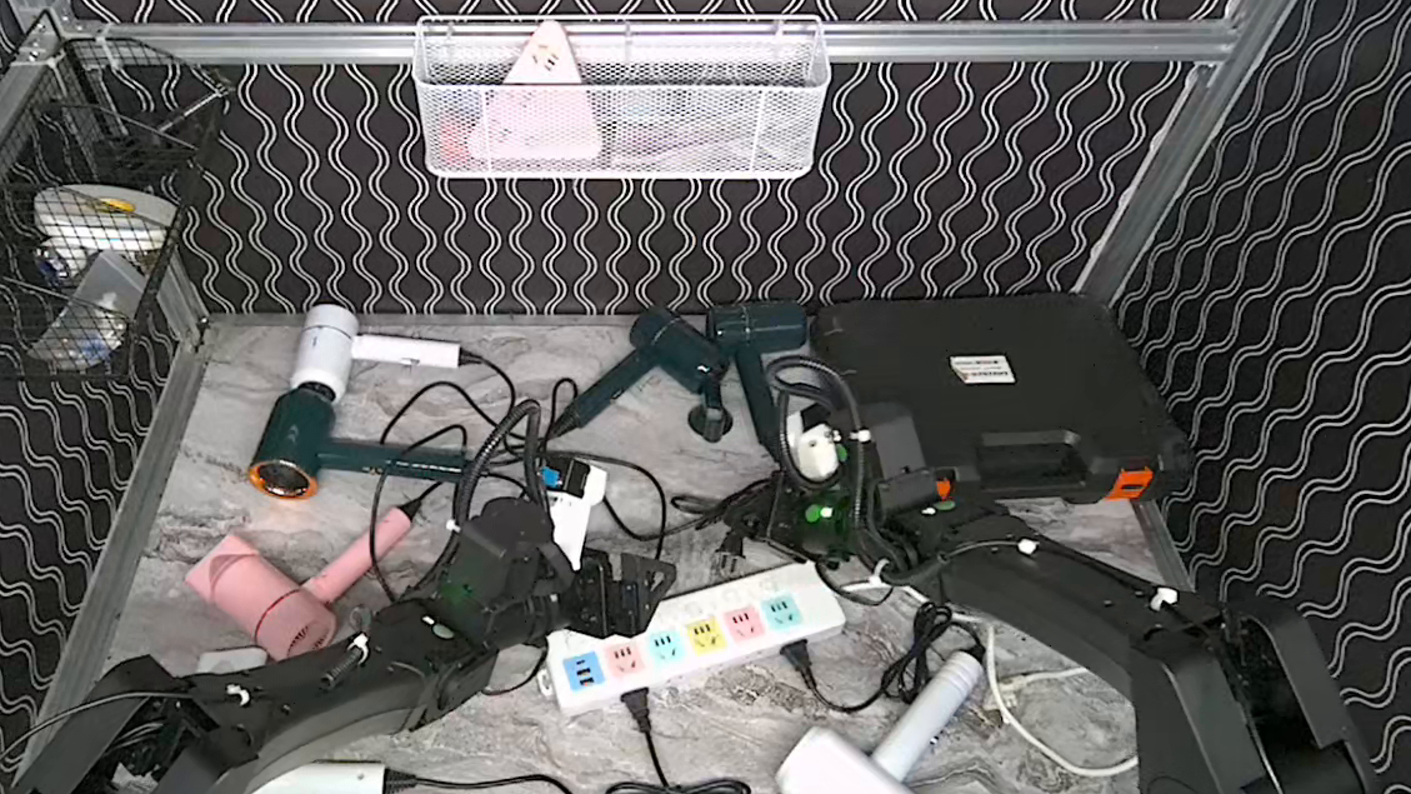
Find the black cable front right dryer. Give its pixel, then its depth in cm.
(910, 669), 92.3 cm
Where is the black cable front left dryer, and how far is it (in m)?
(670, 793), 0.836 m
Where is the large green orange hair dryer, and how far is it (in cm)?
(298, 440), 105.3 cm
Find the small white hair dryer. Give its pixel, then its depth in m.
(328, 340), 1.138 m
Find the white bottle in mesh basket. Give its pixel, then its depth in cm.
(106, 298), 81.0 cm
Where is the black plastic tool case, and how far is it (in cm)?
(1046, 381), 107.5 cm
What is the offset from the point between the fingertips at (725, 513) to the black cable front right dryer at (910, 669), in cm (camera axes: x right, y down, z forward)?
18.4, 15.5, 0.5
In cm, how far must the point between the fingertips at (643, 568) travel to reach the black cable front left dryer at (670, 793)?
20.1
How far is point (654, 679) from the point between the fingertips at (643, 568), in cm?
12.4
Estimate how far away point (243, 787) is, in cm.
45.8
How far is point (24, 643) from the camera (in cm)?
92.0
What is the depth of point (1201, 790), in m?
0.465
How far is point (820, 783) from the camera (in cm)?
81.6
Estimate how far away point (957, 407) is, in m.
1.066
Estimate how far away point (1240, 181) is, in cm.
96.4
